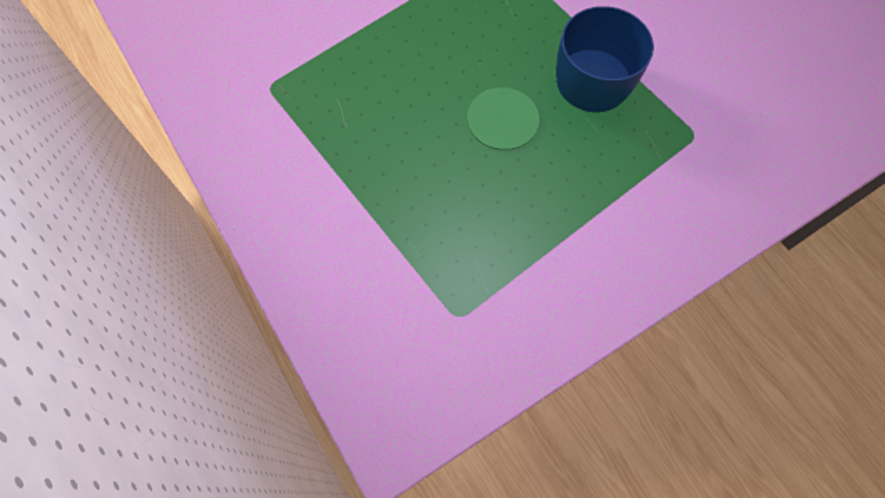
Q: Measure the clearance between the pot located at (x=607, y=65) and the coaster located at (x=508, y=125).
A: 4.3cm.
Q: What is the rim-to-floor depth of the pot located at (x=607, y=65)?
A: 8.1cm.
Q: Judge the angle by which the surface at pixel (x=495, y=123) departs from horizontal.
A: 0°.
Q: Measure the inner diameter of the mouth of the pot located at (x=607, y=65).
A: 12.0cm.
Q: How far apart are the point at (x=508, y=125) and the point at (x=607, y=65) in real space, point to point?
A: 18.4cm.
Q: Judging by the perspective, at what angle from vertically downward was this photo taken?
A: 22°.
